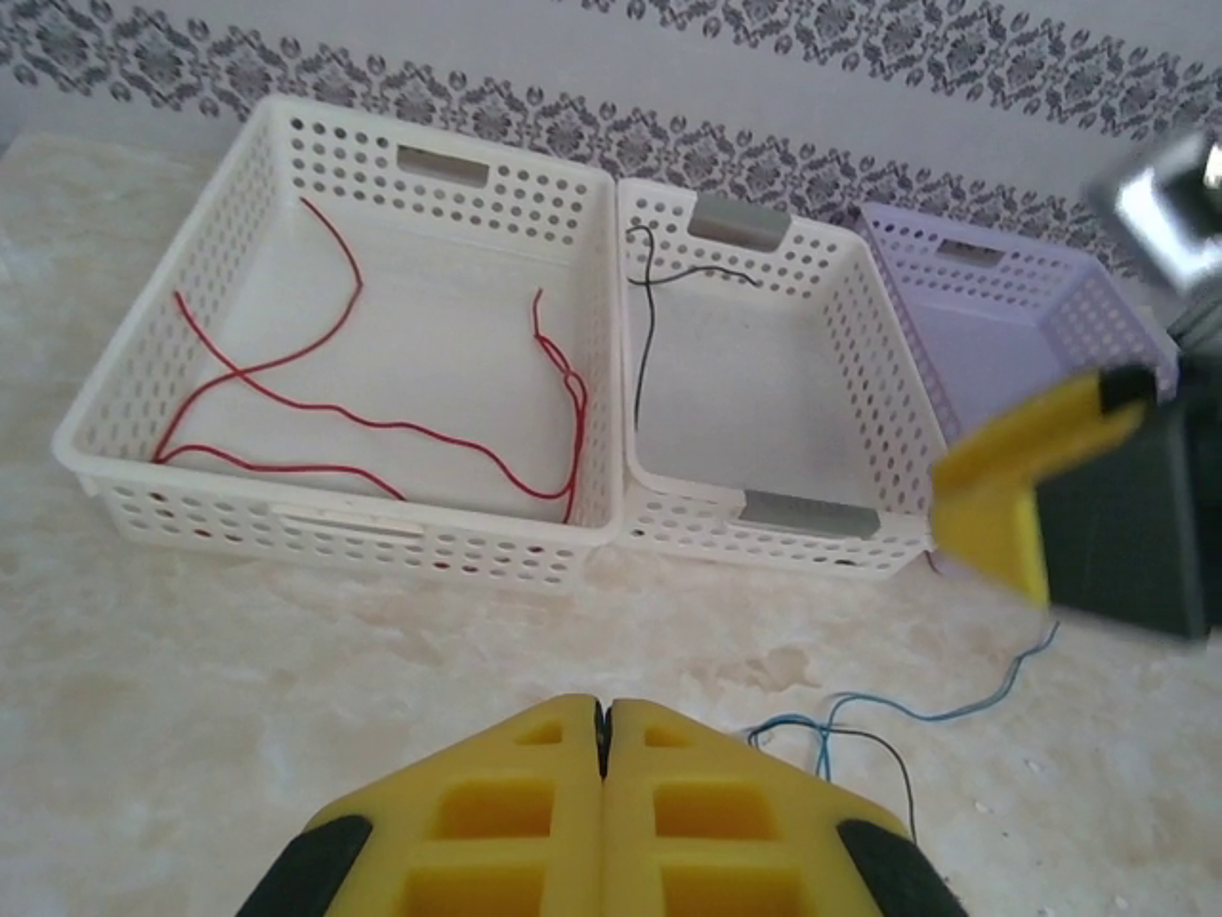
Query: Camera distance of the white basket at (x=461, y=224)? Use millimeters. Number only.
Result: 588
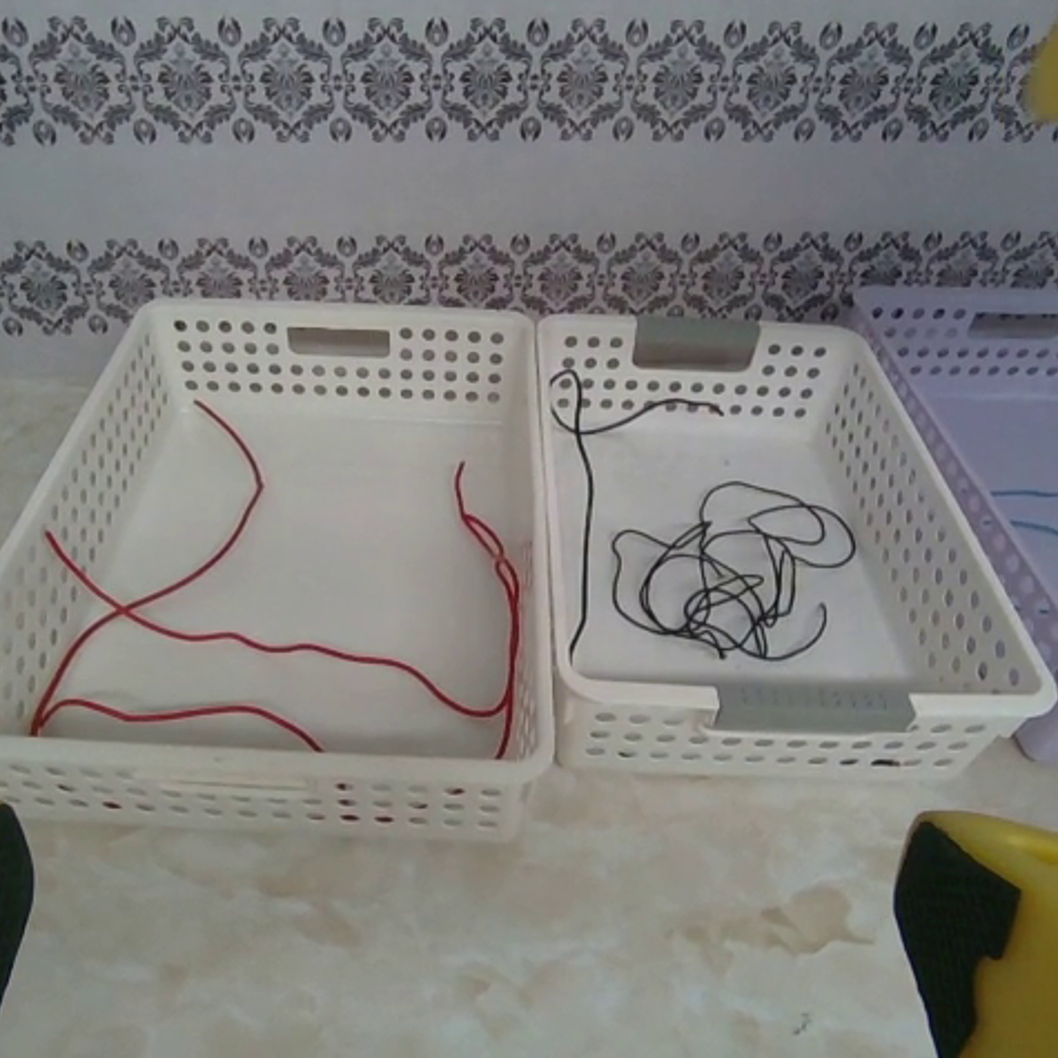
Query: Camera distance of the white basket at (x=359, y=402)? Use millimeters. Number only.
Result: 603
